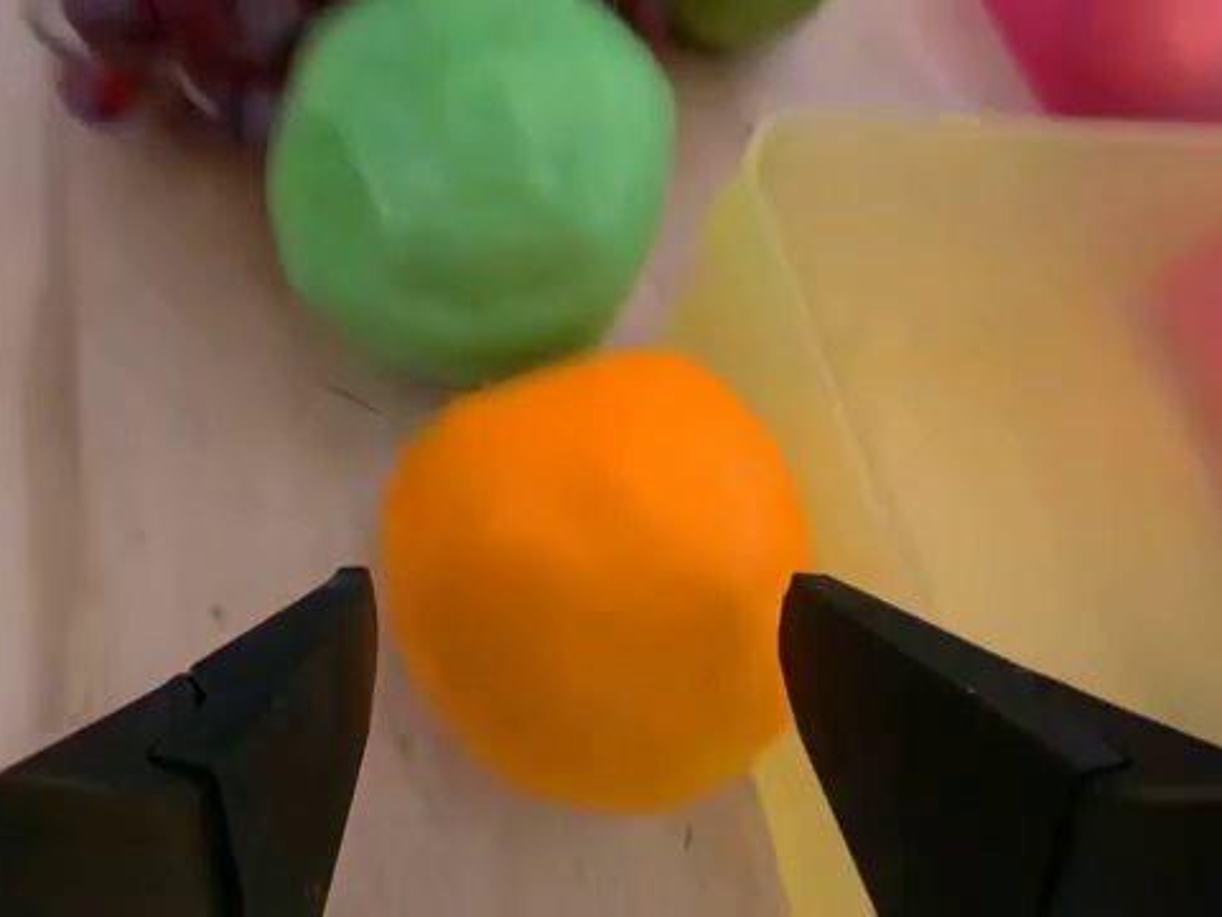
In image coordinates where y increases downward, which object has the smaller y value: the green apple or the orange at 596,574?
the green apple
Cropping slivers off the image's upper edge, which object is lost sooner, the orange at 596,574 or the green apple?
the green apple
